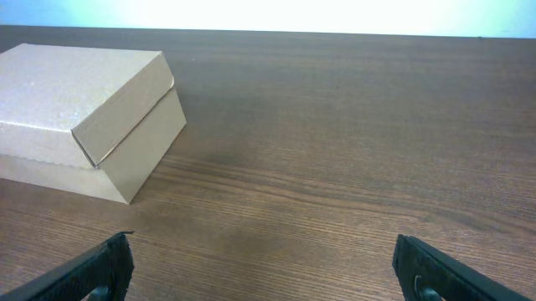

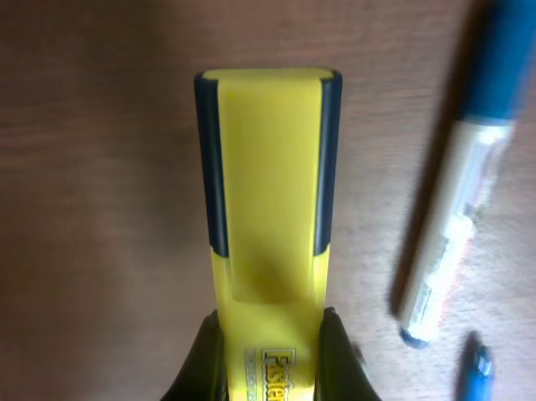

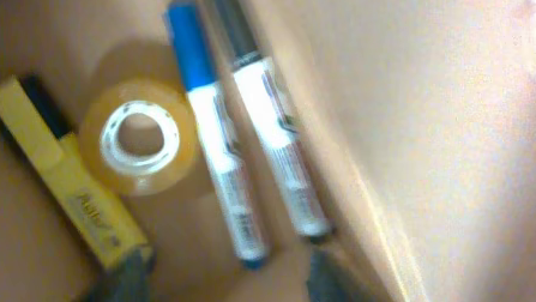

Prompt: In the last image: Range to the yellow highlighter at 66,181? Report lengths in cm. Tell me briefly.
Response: 18.0 cm, roughly.

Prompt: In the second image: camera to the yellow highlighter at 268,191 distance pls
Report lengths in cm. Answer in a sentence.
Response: It's 6.6 cm away.

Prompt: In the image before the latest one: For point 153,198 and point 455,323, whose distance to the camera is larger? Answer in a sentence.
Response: The farther one is point 455,323.

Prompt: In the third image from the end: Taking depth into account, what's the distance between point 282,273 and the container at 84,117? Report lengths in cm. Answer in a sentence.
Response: The distance is about 20.0 cm.

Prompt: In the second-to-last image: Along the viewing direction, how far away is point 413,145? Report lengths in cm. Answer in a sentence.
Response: Its depth is about 13.1 cm.

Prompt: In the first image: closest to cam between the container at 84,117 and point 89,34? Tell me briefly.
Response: The container at 84,117, by the look of it.

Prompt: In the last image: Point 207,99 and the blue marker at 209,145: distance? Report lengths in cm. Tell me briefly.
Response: Somewhere around 2.3 cm.

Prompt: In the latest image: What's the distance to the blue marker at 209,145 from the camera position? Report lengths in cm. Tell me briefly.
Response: 18.8 cm from the camera.

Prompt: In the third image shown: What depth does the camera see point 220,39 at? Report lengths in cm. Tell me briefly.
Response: 18.6 cm.

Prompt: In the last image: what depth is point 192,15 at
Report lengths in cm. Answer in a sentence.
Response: I'd say 17.1 cm.

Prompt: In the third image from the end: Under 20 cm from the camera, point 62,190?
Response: no

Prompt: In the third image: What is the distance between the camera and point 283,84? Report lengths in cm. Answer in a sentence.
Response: The depth is 19.7 cm.

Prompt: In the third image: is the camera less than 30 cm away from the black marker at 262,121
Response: yes

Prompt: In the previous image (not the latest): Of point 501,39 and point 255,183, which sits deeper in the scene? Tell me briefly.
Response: Point 501,39, by depth.

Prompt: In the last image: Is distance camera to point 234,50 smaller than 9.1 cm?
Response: no

